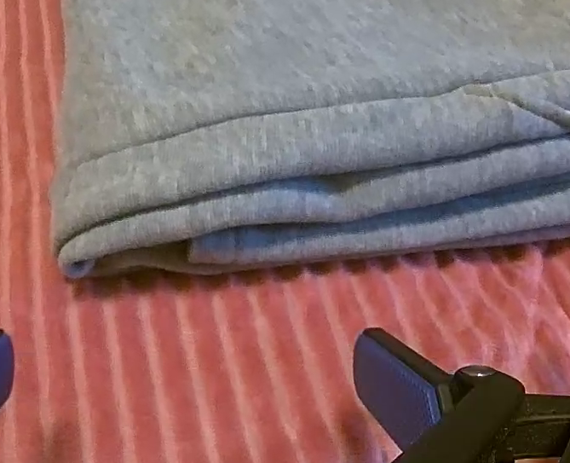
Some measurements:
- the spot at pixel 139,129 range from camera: 22.2 centimeters
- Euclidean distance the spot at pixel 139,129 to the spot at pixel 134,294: 6.2 centimeters
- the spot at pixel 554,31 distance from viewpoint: 28.1 centimeters
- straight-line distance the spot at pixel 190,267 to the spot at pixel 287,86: 7.5 centimeters
